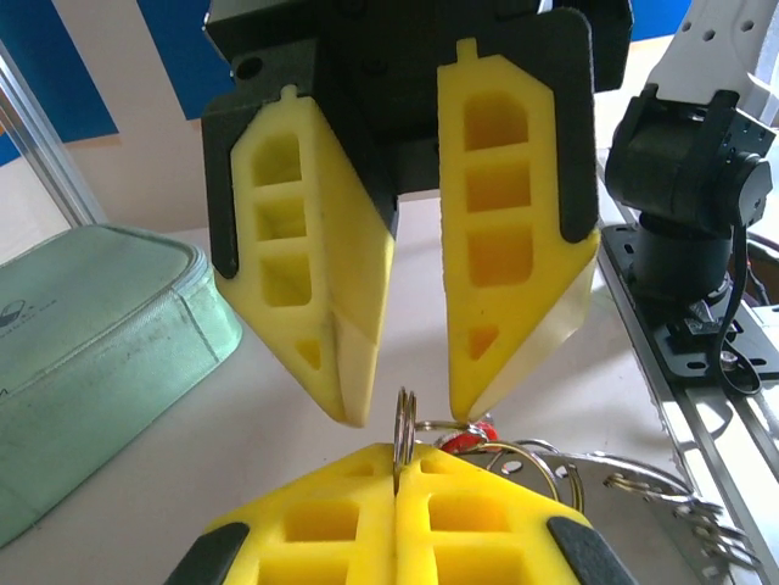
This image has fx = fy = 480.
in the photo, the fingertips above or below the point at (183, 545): Above.
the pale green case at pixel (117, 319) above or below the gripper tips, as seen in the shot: Above.
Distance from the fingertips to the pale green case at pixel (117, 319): 32 cm.
